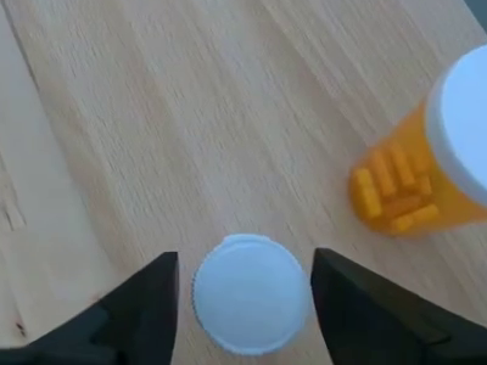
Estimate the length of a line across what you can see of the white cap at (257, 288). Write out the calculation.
Real size ~ 2.7 cm
Endpoints: (210, 336), (292, 254)
Apparent size = sqrt((292 - 210)**2 + (336 - 254)**2) = 116 px
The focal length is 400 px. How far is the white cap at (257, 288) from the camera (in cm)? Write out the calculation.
Distance from the camera = focal length * real size / apparent size = 400 * 2.7 / 116 = 9.3 cm
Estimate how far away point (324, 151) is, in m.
0.162
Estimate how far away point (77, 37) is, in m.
0.169
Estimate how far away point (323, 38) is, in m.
0.175
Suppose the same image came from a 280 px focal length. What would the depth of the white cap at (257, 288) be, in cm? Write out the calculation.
Distance from the camera = focal length * real size / apparent size = 280 * 2.7 / 116 = 6.5 cm
